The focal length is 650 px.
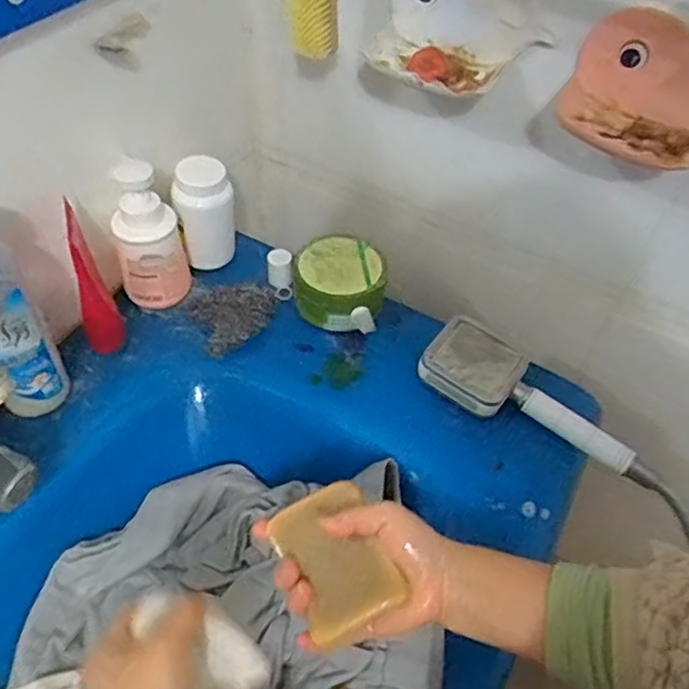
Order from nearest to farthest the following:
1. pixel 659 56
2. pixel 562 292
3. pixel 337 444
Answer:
pixel 659 56 → pixel 337 444 → pixel 562 292

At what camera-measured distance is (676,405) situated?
74.6 centimetres

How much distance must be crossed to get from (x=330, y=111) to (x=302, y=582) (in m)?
0.509

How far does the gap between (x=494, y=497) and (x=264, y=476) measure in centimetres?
23.0

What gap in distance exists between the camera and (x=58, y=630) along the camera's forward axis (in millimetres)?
572

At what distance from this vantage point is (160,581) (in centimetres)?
61.7

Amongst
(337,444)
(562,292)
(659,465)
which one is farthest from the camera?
(659,465)

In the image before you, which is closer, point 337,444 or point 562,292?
point 337,444

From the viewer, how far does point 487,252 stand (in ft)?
2.480

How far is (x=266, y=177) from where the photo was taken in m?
0.836

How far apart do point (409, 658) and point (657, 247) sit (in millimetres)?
448

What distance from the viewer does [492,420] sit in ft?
2.077

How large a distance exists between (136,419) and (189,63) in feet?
1.187

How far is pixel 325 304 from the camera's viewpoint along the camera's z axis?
67.9cm

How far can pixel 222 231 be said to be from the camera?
73.3 cm

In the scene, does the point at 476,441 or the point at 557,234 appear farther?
the point at 557,234

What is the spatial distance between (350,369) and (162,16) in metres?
0.384

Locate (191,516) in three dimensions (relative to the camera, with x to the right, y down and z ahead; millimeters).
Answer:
(-148, 166, 634)

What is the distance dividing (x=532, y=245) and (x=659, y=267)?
131 mm

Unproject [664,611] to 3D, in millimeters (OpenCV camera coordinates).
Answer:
(187, 156, 378)

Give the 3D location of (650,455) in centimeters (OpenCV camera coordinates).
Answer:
(38.6, 14.0, 81.6)

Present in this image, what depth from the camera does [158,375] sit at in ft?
2.185

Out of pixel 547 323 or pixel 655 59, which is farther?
pixel 547 323
